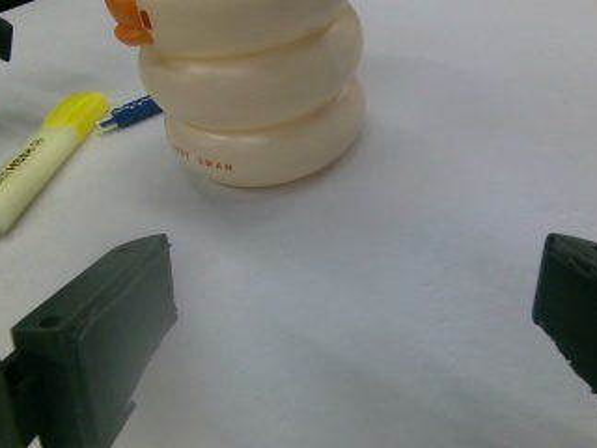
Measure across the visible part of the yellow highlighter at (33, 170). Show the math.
True size ≈ 2.1 cm
Edge pixels: (17, 155), (45, 182)
Apparent size = √((45 − 17)² + (182 − 155)²) = 39 px
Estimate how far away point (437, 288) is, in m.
0.147
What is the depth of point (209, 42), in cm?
13.9
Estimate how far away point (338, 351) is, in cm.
13.5
